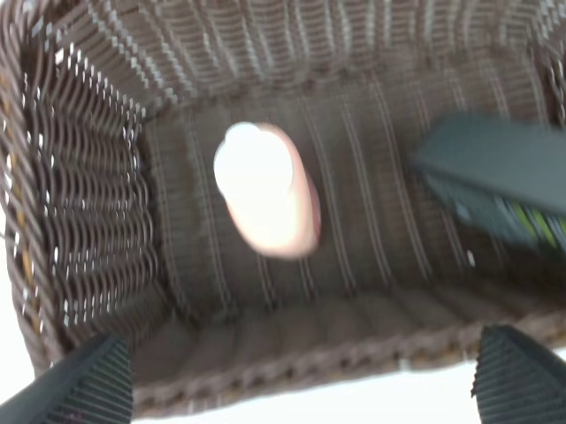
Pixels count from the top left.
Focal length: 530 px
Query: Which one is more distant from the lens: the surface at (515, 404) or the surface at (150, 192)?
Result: the surface at (150, 192)
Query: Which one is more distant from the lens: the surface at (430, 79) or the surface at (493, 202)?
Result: the surface at (430, 79)
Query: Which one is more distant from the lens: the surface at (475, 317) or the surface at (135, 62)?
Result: the surface at (135, 62)
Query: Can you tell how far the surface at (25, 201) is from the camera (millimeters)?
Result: 216 mm
